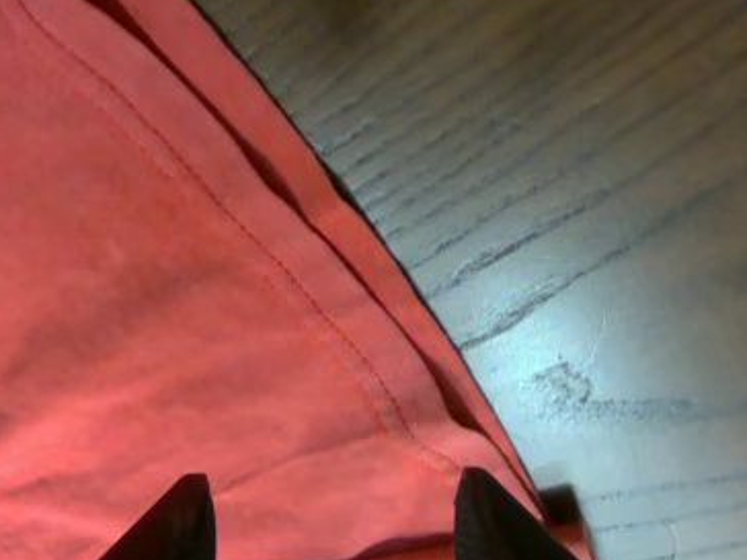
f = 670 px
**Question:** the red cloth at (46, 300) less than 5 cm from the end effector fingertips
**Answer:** nope

